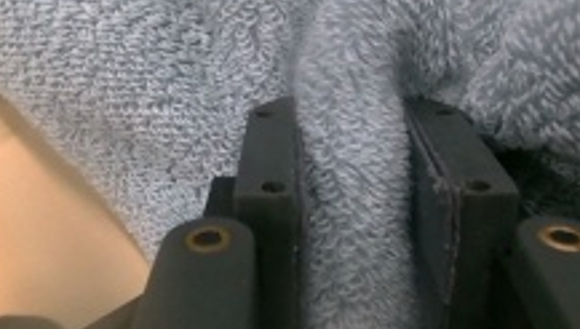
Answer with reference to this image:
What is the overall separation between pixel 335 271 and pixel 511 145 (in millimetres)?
35

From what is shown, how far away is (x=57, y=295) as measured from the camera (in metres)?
0.118

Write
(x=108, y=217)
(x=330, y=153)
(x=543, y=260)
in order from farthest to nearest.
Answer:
(x=108, y=217)
(x=330, y=153)
(x=543, y=260)

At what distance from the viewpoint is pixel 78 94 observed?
0.356ft

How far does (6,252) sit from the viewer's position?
0.470 feet

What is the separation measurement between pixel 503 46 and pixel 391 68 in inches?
0.71

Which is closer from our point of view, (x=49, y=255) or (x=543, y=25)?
(x=543, y=25)

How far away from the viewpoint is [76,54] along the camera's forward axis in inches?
4.18

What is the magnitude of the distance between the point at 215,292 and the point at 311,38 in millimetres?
54

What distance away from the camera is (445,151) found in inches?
3.26

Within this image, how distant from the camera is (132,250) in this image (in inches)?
4.69

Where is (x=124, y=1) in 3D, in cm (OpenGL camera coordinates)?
(-3.1, 3.1, -10.8)

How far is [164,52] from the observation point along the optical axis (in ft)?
0.354

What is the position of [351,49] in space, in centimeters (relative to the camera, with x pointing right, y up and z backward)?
(1.0, 1.9, -9.4)

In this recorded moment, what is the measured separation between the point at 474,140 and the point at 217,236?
0.040 meters

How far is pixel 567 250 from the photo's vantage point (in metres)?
0.068

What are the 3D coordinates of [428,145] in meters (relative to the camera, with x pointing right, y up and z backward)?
(0.020, 0.003, -0.085)

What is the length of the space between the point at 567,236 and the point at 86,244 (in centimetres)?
9.6

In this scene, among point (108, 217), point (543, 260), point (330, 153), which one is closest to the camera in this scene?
point (543, 260)

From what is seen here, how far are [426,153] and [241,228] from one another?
30 mm

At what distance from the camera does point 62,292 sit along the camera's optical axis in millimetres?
118

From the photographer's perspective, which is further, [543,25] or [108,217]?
[108,217]

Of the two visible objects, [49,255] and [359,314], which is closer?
[359,314]
